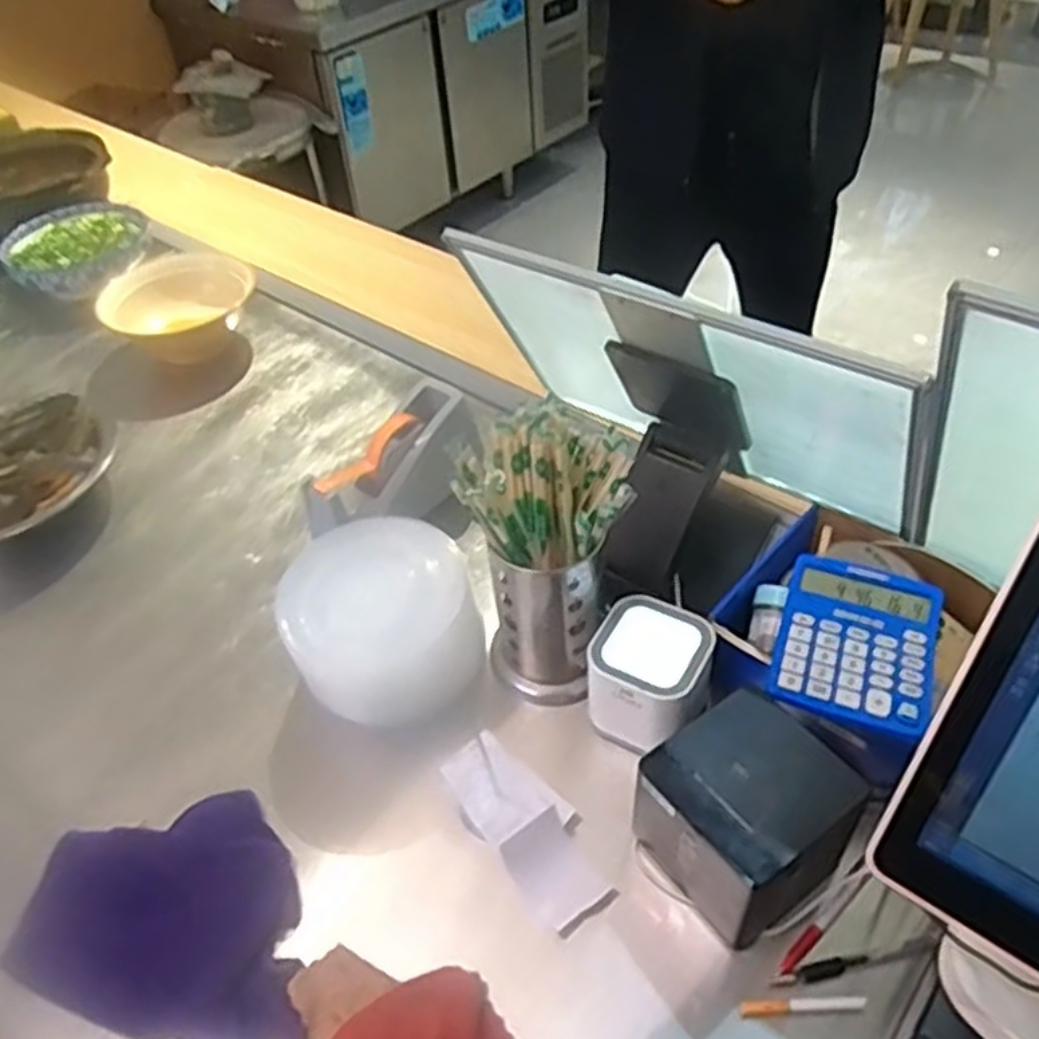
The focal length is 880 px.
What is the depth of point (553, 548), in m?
0.71
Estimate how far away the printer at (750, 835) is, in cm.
65.7
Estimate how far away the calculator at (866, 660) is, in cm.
71.2
